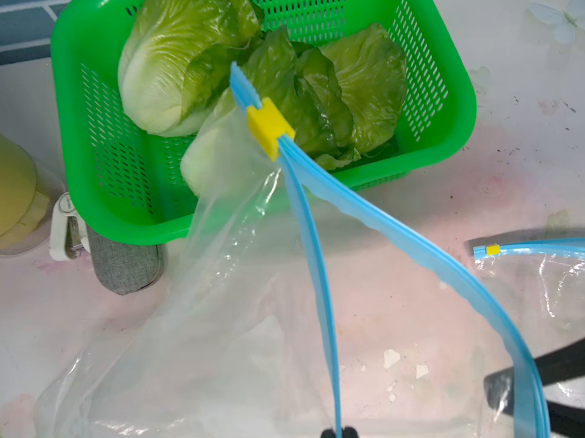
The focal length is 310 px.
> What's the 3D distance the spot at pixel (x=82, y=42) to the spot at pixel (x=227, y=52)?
Roughly 14.9 centimeters in a straight line.
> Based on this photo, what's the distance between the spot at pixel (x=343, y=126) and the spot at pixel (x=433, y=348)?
Straight line: 23.4 centimeters.
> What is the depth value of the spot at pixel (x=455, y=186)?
Its depth is about 36.3 centimeters.
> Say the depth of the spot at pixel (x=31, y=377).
33.2 centimeters from the camera.
